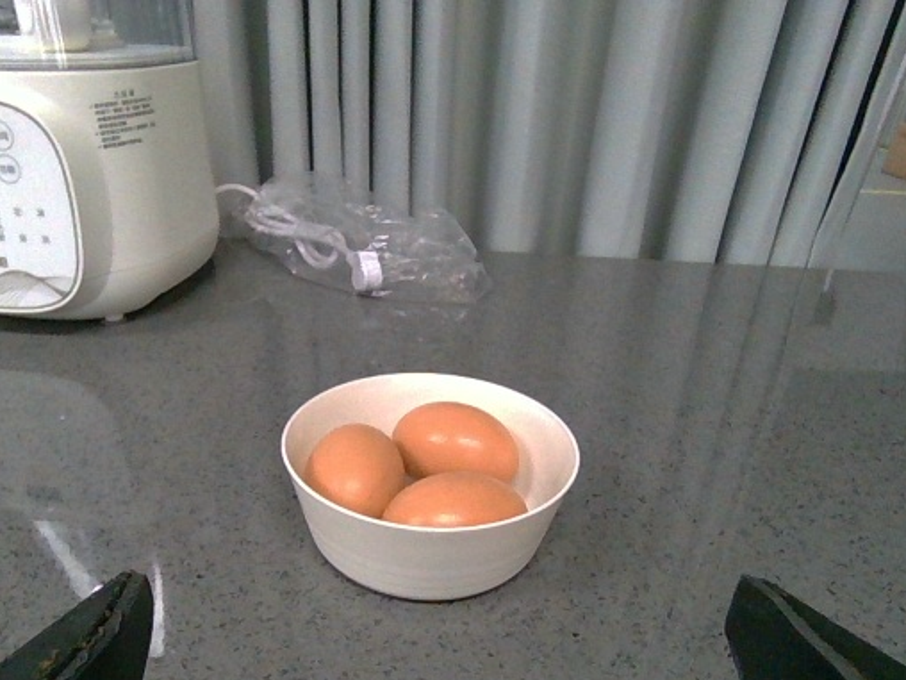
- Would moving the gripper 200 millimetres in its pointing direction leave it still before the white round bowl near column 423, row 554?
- No.
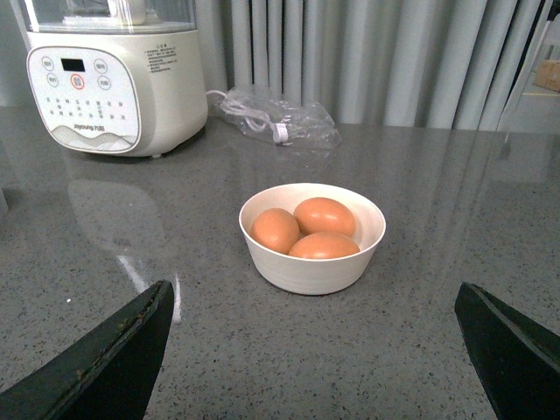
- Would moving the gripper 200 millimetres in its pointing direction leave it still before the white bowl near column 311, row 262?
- No.
